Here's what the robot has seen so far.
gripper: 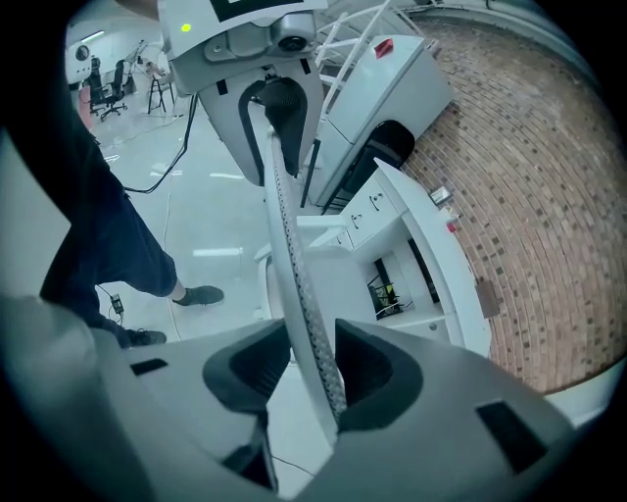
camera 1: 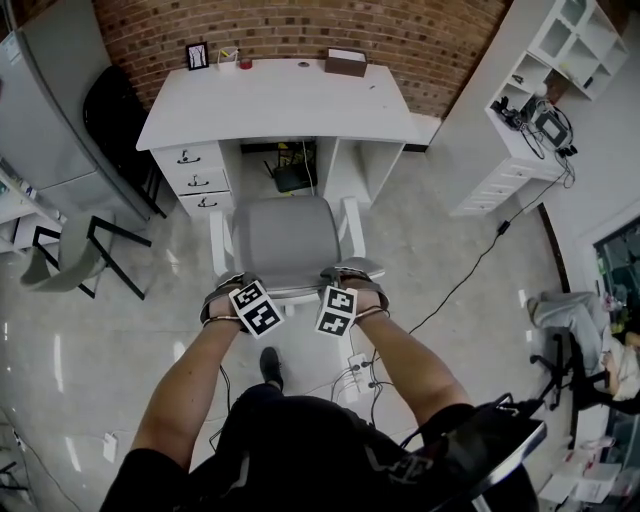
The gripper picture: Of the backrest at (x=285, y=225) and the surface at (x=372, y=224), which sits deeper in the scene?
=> The surface at (x=372, y=224).
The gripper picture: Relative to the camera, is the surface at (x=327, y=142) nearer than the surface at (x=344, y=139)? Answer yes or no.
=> No.
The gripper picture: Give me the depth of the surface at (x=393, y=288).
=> 1.17 metres.
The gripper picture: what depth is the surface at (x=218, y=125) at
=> 0.08 metres.
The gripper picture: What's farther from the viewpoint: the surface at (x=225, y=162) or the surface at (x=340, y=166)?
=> The surface at (x=225, y=162).
